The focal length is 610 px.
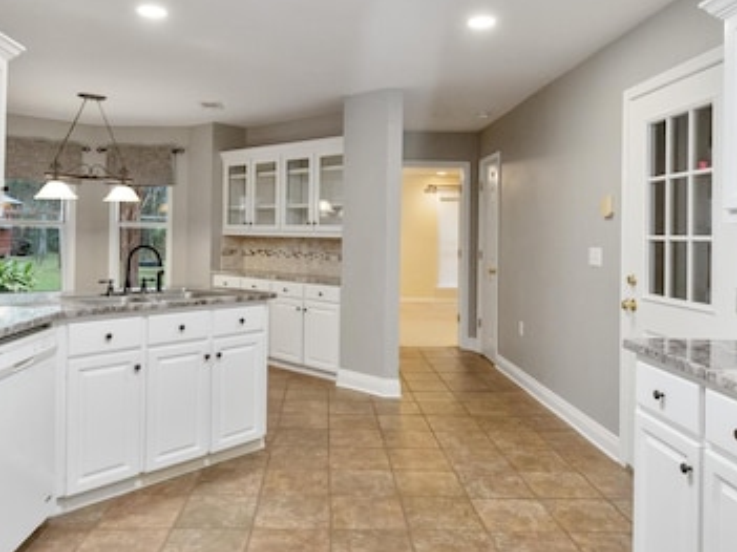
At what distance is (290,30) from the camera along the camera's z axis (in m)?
3.37

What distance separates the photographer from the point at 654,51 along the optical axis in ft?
10.3

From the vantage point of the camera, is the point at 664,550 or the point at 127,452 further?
the point at 127,452

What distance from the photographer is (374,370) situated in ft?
16.0

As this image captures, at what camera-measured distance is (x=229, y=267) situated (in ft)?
21.2

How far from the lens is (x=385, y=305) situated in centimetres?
478

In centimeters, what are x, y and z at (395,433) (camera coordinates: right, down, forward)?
(16, 99, 395)

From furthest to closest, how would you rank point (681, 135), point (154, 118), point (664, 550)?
1. point (154, 118)
2. point (681, 135)
3. point (664, 550)

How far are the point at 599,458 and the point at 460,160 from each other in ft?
13.1

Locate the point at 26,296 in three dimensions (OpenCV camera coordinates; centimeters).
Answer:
(-175, 10, 300)

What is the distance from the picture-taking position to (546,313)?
15.4 feet

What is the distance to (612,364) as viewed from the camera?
3.64m

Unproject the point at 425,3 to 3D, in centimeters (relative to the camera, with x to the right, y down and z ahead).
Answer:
(28, -137, 296)

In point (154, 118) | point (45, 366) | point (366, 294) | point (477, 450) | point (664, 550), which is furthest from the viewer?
point (154, 118)

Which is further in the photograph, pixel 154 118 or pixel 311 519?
pixel 154 118

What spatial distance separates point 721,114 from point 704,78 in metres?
0.21

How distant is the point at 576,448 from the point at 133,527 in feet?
8.23

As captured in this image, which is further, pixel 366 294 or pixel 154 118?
pixel 154 118

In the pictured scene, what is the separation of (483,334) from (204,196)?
10.9 ft

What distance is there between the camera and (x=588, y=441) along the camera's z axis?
3.86 m

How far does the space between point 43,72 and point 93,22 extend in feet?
4.56

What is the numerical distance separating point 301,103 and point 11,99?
8.58 ft

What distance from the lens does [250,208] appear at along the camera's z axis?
237 inches
